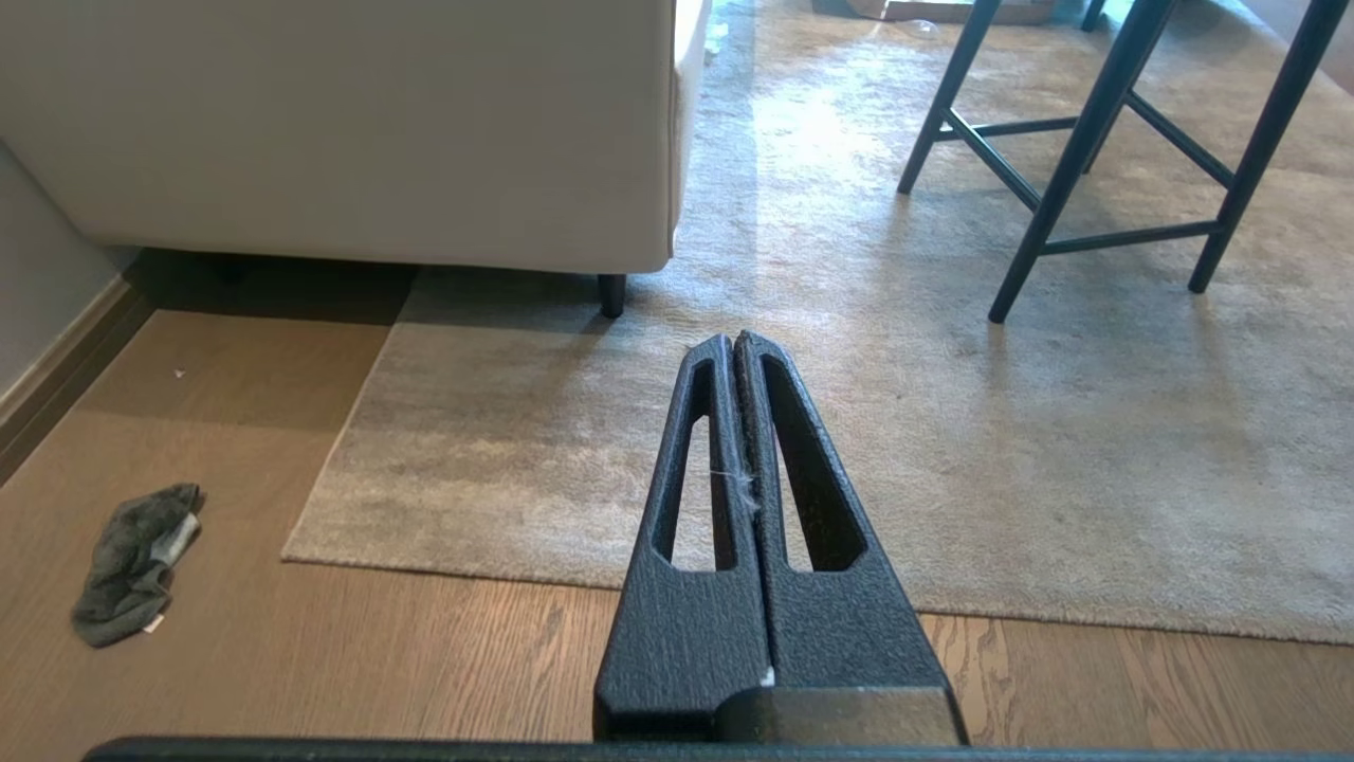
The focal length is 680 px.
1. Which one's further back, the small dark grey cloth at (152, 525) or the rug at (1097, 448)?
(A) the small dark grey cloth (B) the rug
(B)
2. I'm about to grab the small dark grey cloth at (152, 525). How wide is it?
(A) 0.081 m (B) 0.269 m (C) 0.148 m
(A)
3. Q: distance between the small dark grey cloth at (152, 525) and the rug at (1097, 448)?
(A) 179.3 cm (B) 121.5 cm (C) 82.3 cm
(B)
